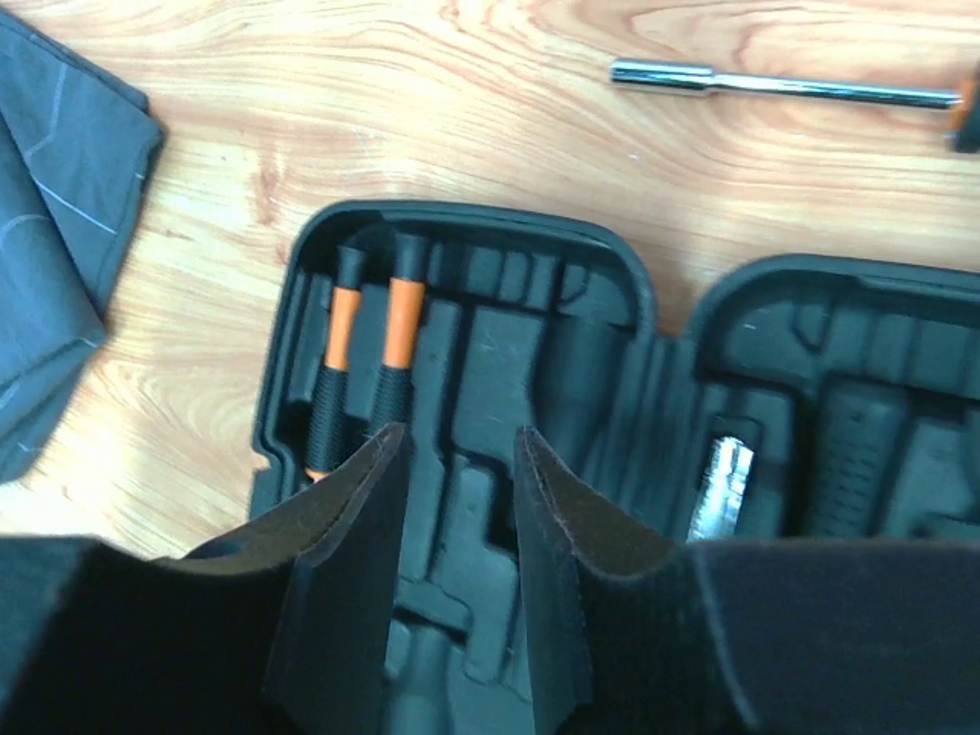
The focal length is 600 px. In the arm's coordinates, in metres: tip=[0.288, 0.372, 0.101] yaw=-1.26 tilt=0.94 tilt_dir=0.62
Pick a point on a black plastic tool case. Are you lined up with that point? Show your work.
Black plastic tool case: at (835, 363)
Where the gripper would land if lowered straight down: (543, 419)
Gap right in the picture ≈ 0.092 m
Gap up in the picture ≈ 0.020 m
Picture right, in the arm's axes = (cos(yaw), sin(yaw)) = (cos(-1.26), sin(-1.26)) = (0.306, -0.952)
Picture up, in the arm's axes = (-sin(yaw), cos(yaw)) = (0.952, 0.306)
Move = gap right * picture right + gap up * picture up = 0.092 * (0.306, -0.952) + 0.020 * (0.952, 0.306) = (0.047, -0.081) m
Goal = tip + move = (0.288, 0.372) + (0.047, -0.081) = (0.335, 0.291) m
Distance to move = sqrt(0.047^2 + (-0.081)^2) = 0.094 m
Lined up (within 0.02 m)? 0.094 >= 0.02, so no
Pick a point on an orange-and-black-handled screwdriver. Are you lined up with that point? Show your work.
Orange-and-black-handled screwdriver: at (328, 437)
Where the gripper would land if lowered straight down: (543, 419)
Gap right in the picture ≈ -0.085 m
Gap up in the picture ≈ -0.009 m
Picture right, in the arm's axes = (cos(yaw), sin(yaw)) = (cos(-1.26), sin(-1.26)) = (0.306, -0.952)
Picture up, in the arm's axes = (-sin(yaw), cos(yaw)) = (0.952, 0.306)
Move = gap right * picture right + gap up * picture up = -0.085 * (0.306, -0.952) + (-0.009) * (0.952, 0.306) = (-0.035, 0.078) m
Goal = tip + move = (0.288, 0.372) + (-0.035, 0.078) = (0.253, 0.450) m
Distance to move = sqrt((-0.035)^2 + 0.078^2) = 0.085 m
Lined up (within 0.02 m)? 0.085 >= 0.02, so no
